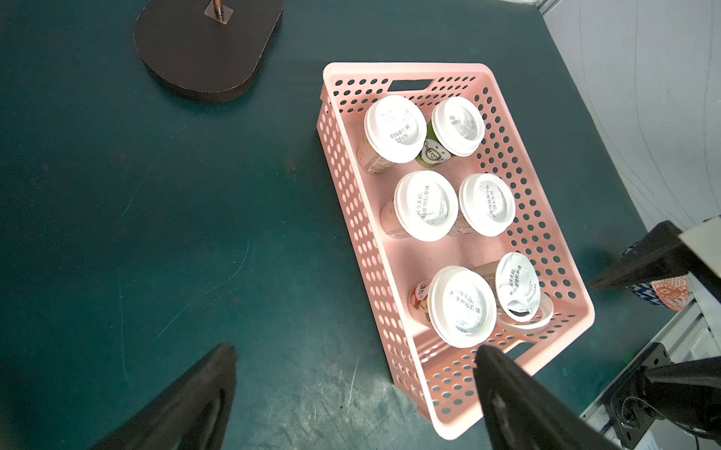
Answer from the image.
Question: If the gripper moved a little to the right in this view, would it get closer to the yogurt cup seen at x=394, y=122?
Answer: yes

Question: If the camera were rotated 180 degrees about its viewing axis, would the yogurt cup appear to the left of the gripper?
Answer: yes

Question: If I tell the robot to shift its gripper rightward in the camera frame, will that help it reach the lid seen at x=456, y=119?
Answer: yes

